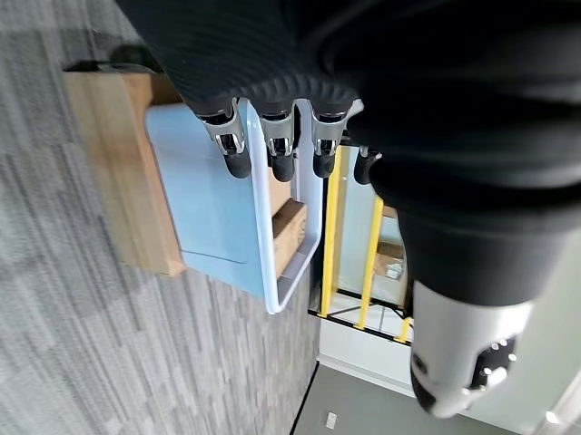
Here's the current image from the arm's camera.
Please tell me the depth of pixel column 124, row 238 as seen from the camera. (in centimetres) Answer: 68.3 cm.
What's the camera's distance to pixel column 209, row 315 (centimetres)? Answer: 112.1 cm.
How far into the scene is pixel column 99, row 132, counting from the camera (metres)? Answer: 0.562 m.
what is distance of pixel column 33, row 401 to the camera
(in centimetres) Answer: 59.7 cm.
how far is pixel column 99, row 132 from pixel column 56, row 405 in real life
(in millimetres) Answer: 621 mm.
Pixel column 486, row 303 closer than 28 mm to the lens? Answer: No.
